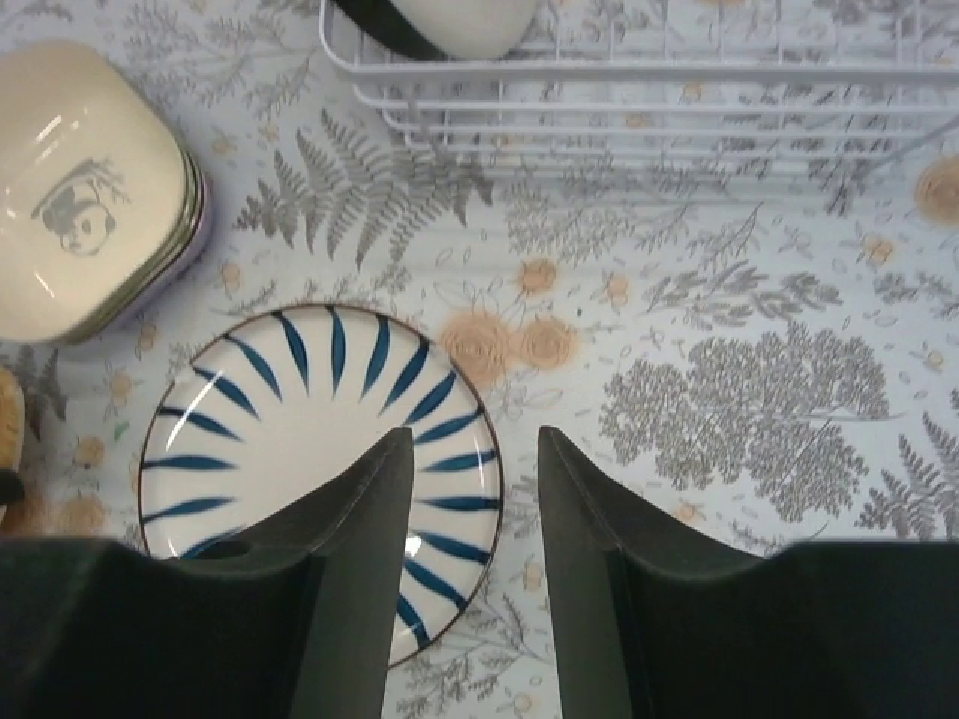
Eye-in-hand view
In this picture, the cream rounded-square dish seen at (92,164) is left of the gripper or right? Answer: left
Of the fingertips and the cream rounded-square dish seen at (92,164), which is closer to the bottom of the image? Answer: the fingertips
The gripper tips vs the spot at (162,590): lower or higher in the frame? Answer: higher
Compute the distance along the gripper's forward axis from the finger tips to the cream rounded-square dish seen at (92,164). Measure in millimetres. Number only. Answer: 227
